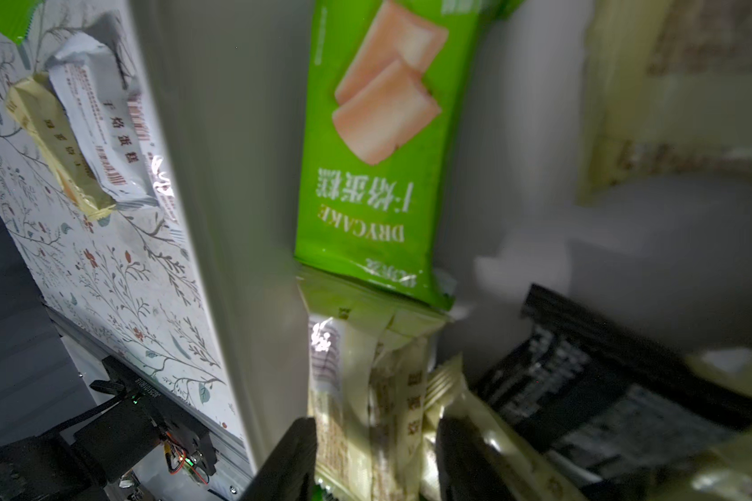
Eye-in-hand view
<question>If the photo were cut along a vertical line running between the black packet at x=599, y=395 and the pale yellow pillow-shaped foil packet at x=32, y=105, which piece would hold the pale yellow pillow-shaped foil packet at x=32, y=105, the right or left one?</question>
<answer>left</answer>
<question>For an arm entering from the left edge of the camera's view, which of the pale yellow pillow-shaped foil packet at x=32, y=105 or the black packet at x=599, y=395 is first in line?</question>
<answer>the pale yellow pillow-shaped foil packet</answer>
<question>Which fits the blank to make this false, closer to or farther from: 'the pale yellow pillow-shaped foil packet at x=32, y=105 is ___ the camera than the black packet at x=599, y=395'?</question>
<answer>closer to</answer>
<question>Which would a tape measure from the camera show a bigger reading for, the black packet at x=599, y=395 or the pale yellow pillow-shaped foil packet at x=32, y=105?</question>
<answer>the pale yellow pillow-shaped foil packet</answer>
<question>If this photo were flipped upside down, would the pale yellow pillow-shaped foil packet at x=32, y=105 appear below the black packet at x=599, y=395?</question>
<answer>yes</answer>
